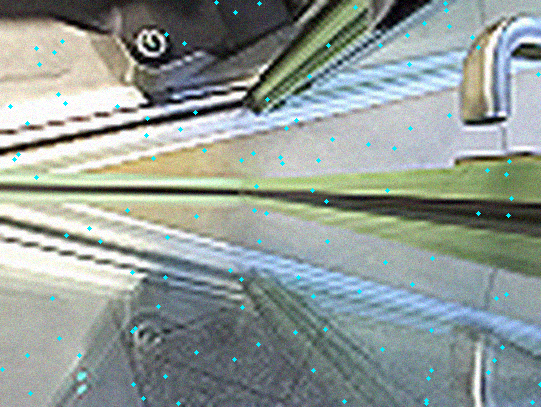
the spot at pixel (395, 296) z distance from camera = 1.32 meters
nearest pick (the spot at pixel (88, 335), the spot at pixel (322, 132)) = the spot at pixel (88, 335)
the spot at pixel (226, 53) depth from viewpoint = 0.88 meters
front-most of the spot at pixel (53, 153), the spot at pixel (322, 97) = the spot at pixel (53, 153)
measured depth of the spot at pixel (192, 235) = 1.13 meters
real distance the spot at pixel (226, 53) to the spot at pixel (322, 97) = 0.43 meters
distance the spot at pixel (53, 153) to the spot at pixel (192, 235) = 0.39 meters
